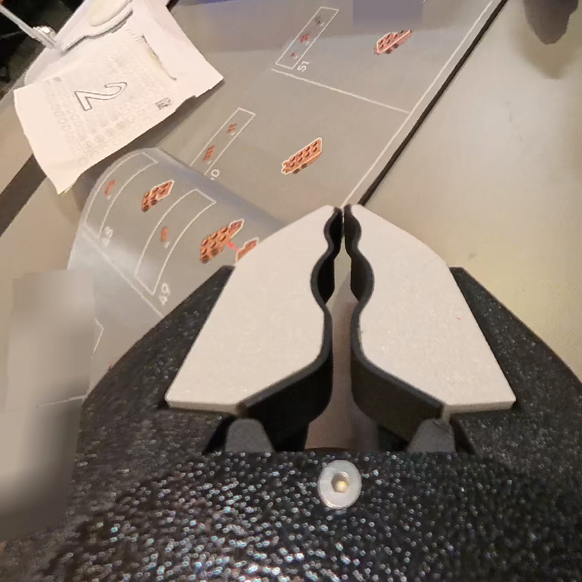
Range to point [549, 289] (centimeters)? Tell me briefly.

The range from the camera to point [549, 289] is 12.5 centimeters.

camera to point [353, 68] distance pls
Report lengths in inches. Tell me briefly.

From the viewpoint of this photo, point [353, 68] is 7.8 inches away.

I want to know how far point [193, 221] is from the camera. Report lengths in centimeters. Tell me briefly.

From the viewpoint of this photo, point [193, 221] is 17.3 centimeters away.

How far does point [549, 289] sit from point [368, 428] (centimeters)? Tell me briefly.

The estimated distance from point [549, 289] to point [368, 428] is 8.8 centimeters.

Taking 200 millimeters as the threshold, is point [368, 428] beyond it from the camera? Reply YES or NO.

NO

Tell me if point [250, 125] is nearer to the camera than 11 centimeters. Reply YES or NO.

NO

